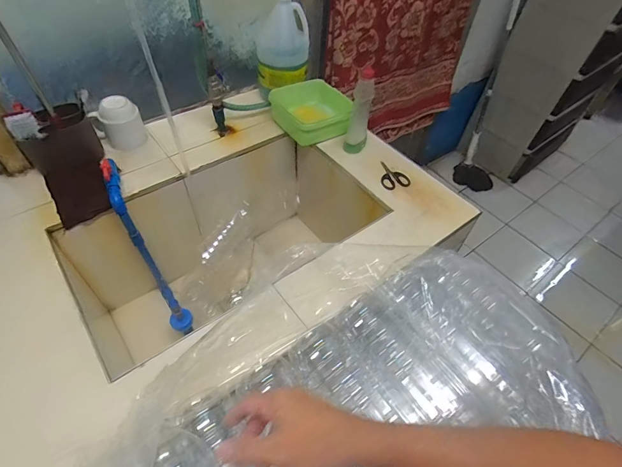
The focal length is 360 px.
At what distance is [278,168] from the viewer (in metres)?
1.126

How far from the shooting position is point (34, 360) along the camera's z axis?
0.726 meters

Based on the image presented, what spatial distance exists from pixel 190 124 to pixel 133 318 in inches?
22.96

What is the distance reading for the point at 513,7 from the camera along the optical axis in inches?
76.64

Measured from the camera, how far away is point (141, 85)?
98.8 cm

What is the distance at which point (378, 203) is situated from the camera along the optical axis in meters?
0.907

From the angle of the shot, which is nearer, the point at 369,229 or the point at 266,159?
the point at 369,229

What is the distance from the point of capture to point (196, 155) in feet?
3.360

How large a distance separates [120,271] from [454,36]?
181.4 centimetres

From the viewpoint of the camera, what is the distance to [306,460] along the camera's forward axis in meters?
0.316

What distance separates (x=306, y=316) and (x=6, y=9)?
87.9cm

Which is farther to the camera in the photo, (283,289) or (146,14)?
(146,14)

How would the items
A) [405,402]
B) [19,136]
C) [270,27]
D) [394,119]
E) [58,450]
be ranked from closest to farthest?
[405,402]
[58,450]
[19,136]
[270,27]
[394,119]

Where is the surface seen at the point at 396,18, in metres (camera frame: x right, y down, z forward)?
(0.332, -0.834, 1.409)

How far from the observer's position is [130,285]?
99.8 cm

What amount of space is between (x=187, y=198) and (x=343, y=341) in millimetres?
633

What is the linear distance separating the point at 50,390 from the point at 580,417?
0.893 metres

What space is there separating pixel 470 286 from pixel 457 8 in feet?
5.285

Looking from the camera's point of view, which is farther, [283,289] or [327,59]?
[327,59]

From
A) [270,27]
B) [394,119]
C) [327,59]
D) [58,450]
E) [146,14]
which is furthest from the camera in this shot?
[394,119]

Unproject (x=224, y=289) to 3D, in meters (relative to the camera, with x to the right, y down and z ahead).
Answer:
(-0.270, 0.173, 1.129)

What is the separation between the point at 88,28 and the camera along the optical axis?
866mm

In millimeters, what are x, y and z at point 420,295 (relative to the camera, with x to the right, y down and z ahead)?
(180, 101, 596)
